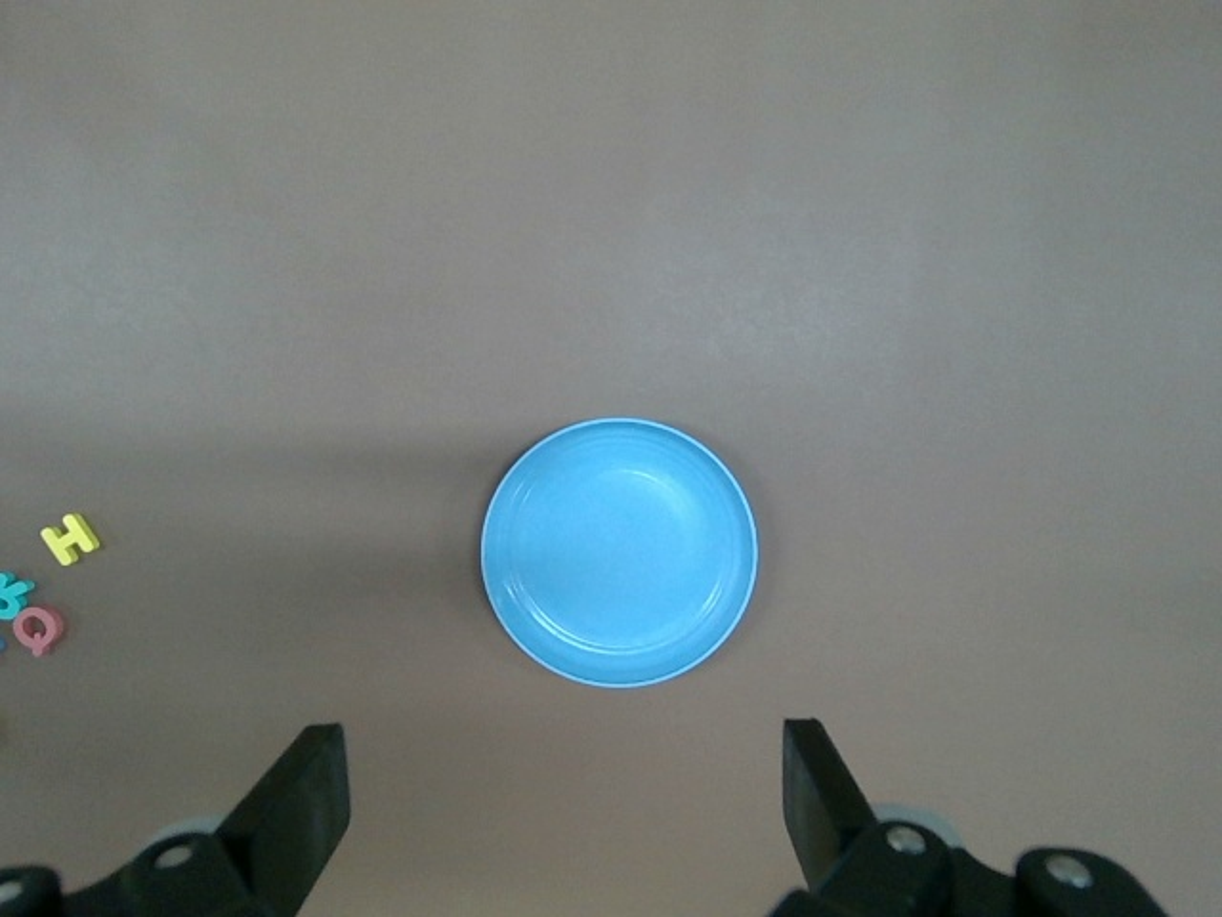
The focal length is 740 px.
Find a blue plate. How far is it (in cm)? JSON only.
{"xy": [621, 554], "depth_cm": 54.6}
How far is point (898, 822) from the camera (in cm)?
10.9
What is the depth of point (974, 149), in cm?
51.1
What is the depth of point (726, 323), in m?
0.529
